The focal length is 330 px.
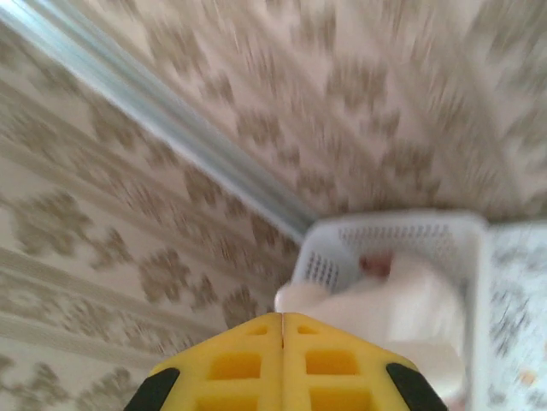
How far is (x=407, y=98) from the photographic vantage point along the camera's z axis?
1.116ft

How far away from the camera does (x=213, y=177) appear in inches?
18.99

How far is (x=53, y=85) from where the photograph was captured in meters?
0.342

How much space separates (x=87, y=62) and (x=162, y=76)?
0.078m

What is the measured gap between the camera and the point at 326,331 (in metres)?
0.078

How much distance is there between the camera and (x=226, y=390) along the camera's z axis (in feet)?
0.192

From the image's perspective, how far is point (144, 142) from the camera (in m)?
0.410

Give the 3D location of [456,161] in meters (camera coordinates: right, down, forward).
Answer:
(0.218, -0.054, 0.399)

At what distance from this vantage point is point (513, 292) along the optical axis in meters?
0.413

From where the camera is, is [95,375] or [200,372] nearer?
[200,372]

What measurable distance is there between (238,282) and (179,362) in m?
0.433

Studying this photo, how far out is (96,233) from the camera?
0.351 meters

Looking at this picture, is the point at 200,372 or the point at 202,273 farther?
the point at 202,273

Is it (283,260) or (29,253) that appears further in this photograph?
(283,260)

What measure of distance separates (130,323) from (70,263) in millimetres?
91

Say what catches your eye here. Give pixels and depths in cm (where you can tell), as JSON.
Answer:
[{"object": "cream-white t-shirt", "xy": [410, 300]}, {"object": "basket", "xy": [385, 233], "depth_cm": 48.1}]

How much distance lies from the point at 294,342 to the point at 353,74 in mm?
314

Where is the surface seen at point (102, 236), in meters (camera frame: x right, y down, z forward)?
(-0.187, 0.033, 0.356)
